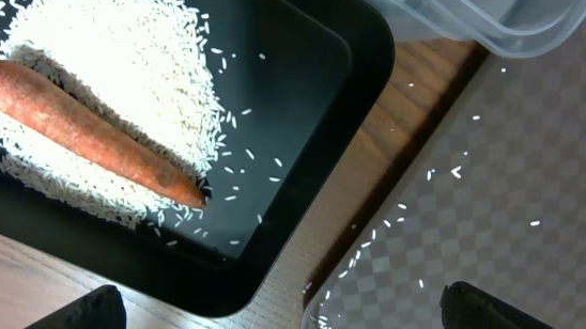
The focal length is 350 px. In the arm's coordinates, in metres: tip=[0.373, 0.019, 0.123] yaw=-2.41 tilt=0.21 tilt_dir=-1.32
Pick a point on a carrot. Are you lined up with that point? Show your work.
Carrot: at (17, 90)
Where the gripper would land: (258, 179)
Offset right in the picture ~ -0.118 m
Offset up in the picture ~ 0.054 m
Picture right, in the arm's axes = (cos(yaw), sin(yaw)) = (cos(-2.41), sin(-2.41)) = (-0.744, -0.668)
Picture up, in the arm's axes = (-sin(yaw), cos(yaw)) = (0.668, -0.744)
Move = offset right * picture right + offset up * picture up = -0.118 * (-0.744, -0.668) + 0.054 * (0.668, -0.744) = (0.124, 0.039) m
New position = tip + move = (0.373, 0.019) + (0.124, 0.039) = (0.497, 0.058) m
Length of the move = sqrt(0.124**2 + 0.039**2) = 0.130 m
Lined up (within 0.02 m)? 0.130 >= 0.02, so no
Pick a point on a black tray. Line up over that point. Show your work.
Black tray: at (310, 89)
Where the gripper would land: (258, 179)
Offset right in the picture ~ 0.031 m
Offset up in the picture ~ 0.055 m
Picture right, in the arm's axes = (cos(yaw), sin(yaw)) = (cos(-2.41), sin(-2.41)) = (-0.744, -0.668)
Picture up, in the arm's axes = (-sin(yaw), cos(yaw)) = (0.668, -0.744)
Move = offset right * picture right + offset up * picture up = 0.031 * (-0.744, -0.668) + 0.055 * (0.668, -0.744) = (0.014, -0.062) m
New position = tip + move = (0.373, 0.019) + (0.014, -0.062) = (0.387, -0.043) m
Length of the move = sqrt(0.014**2 + (-0.062)**2) = 0.064 m
Lined up before the move (within 0.02 m)? 0.064 >= 0.02, so no
